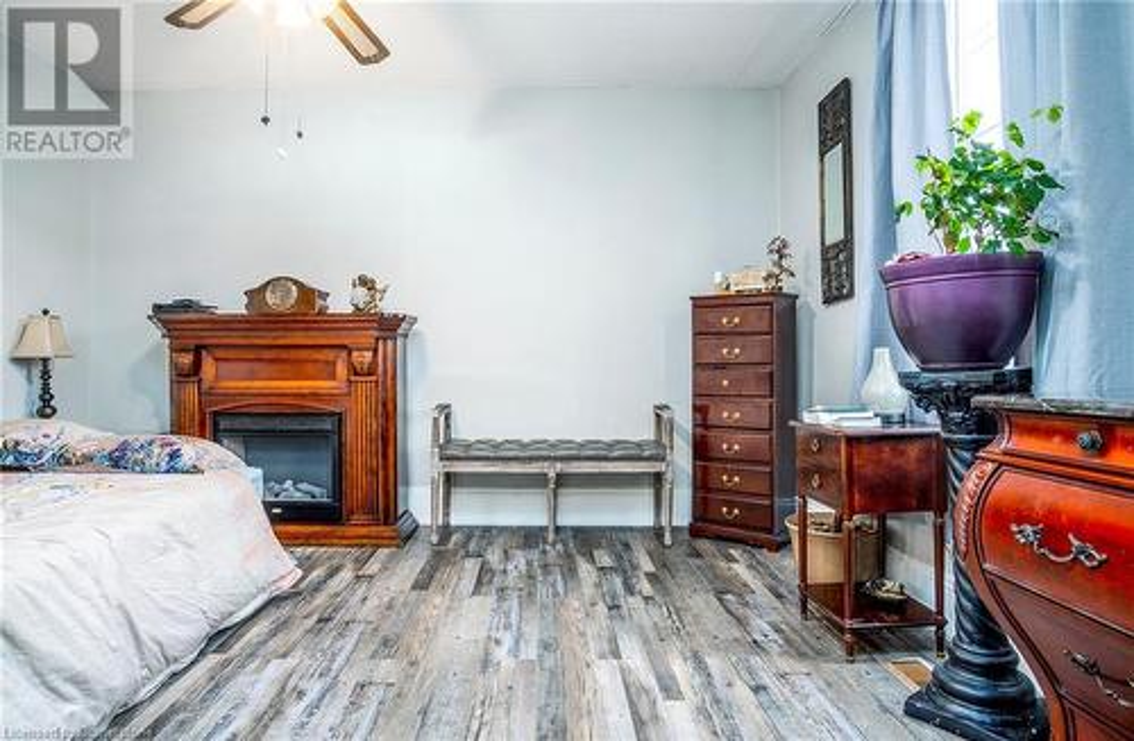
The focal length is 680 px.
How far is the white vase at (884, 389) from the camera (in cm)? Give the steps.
Endpoints: (873, 349), (903, 421)
Actual size ≈ 28.0 cm
Size in the image = √((903 - 873)² + (421 - 349)²) = 78 px
Depth = focal length · actual size / size in the image = 680 · 28.0 / 78 = 244.1 cm
